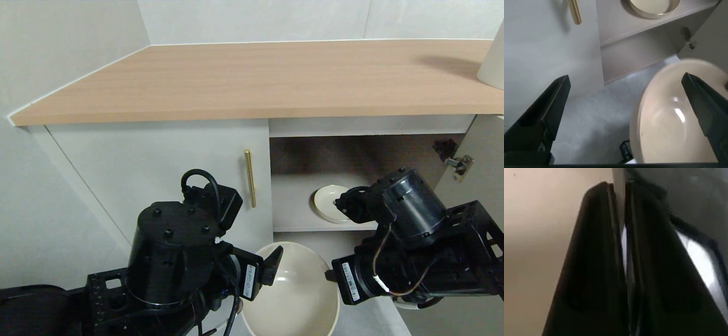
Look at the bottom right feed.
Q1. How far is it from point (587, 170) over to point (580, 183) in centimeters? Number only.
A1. 0.7

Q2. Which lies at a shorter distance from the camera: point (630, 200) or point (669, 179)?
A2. point (630, 200)

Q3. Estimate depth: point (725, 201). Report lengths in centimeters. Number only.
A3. 67.0

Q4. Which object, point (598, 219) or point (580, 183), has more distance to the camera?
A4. point (580, 183)

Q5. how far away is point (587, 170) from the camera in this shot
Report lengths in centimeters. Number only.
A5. 15.2

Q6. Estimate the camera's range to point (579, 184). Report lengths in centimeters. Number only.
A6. 15.6

